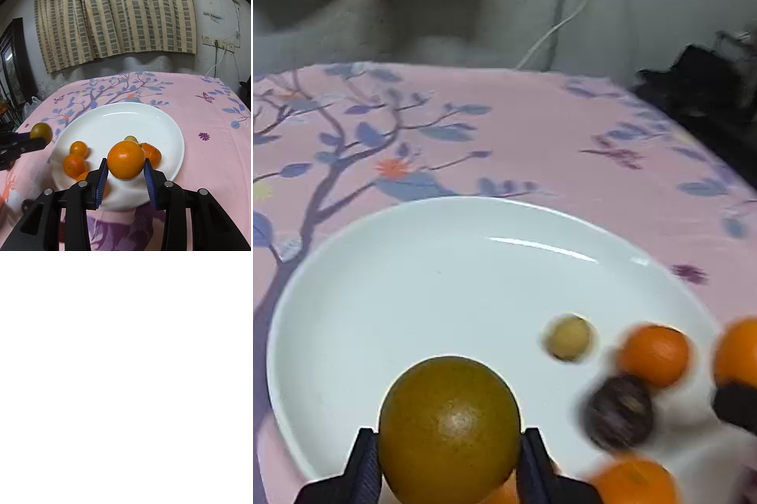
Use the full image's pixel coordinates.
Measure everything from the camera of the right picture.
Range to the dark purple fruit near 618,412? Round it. 22 centimetres
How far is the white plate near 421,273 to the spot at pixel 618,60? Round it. 118 centimetres
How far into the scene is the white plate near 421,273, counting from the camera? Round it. 29 centimetres
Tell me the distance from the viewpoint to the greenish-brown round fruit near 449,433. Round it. 10 centimetres
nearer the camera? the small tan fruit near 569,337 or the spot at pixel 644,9 The small tan fruit near 569,337
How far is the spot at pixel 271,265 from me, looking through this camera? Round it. 27 centimetres
